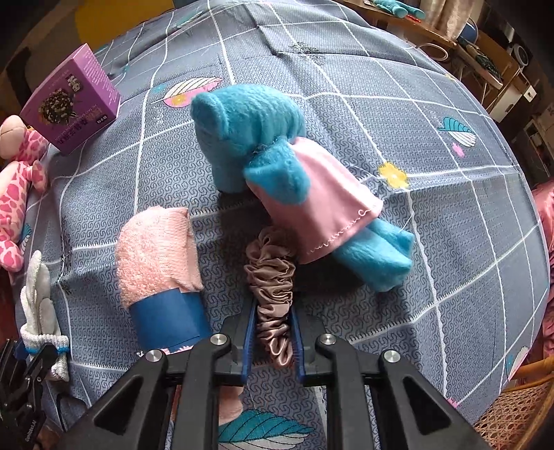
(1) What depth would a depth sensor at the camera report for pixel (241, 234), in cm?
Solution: 13.6
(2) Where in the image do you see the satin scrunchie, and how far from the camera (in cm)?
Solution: (272, 294), 10.0 cm
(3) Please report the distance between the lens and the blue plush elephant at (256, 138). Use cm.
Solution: 9.3
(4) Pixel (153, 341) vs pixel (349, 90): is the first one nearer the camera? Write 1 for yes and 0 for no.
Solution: 1
